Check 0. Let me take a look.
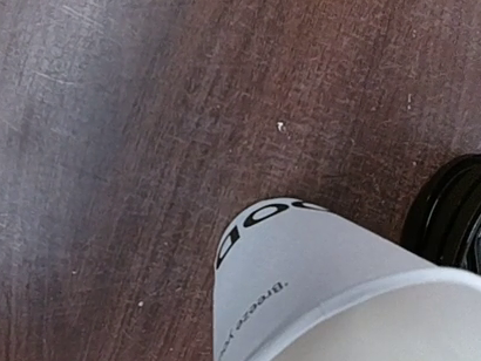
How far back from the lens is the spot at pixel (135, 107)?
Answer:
Estimated at 16.5 cm.
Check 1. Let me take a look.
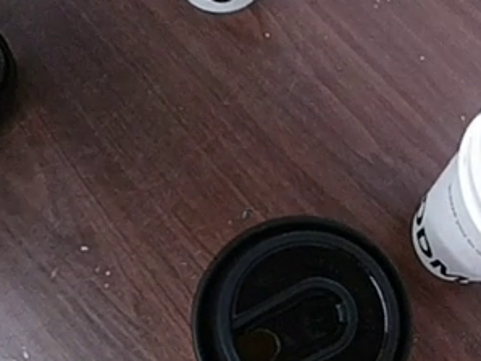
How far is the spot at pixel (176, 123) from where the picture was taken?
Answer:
35.7 cm or so.
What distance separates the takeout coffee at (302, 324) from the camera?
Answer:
The depth is 20.1 cm.
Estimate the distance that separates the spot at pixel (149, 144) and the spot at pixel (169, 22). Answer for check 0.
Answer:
5.4 cm
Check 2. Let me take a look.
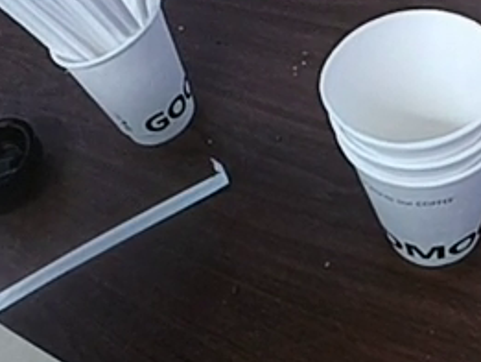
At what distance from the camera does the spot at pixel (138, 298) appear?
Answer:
About 42.9 cm.
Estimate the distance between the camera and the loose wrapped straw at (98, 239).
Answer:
Looks like 47.1 cm.
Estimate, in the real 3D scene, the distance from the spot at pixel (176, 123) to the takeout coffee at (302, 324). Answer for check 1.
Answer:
Somewhere around 19.3 cm.
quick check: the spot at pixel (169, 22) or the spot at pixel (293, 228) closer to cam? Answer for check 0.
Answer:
The spot at pixel (293, 228) is closer to the camera.
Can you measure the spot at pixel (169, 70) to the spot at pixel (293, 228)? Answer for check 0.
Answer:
I'd say 8.4 cm.
